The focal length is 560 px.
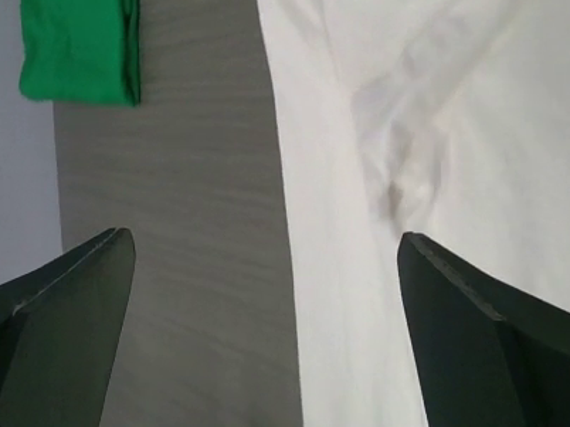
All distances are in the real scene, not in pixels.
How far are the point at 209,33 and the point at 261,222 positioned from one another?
0.557 ft

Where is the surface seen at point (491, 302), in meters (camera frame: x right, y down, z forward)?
(0.035, 0.015, 0.096)

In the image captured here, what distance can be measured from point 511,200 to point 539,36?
0.091 metres

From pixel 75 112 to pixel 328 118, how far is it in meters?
0.392

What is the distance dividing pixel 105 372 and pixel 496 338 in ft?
0.283

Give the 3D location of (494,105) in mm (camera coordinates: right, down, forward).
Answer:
(119, -62, 314)

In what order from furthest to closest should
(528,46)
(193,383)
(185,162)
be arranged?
1. (193,383)
2. (185,162)
3. (528,46)

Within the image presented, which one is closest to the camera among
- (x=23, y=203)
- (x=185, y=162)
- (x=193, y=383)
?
(x=185, y=162)

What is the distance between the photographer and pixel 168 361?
0.604m

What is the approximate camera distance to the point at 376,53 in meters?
0.361

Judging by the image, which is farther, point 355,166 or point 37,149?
point 37,149

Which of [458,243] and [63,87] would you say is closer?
[458,243]

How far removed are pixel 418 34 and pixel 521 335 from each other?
0.291m

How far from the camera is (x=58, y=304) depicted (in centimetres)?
9.9

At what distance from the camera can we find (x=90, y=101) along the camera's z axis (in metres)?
0.599

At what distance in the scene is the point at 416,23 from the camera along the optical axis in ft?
1.106

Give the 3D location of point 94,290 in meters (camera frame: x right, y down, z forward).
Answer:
(-0.040, 0.016, 0.117)

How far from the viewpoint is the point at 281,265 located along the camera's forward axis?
1.499 ft

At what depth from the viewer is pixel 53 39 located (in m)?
0.642

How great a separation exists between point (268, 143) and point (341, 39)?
0.348 feet

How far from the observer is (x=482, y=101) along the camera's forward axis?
1.044ft

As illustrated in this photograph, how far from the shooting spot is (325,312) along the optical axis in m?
0.432
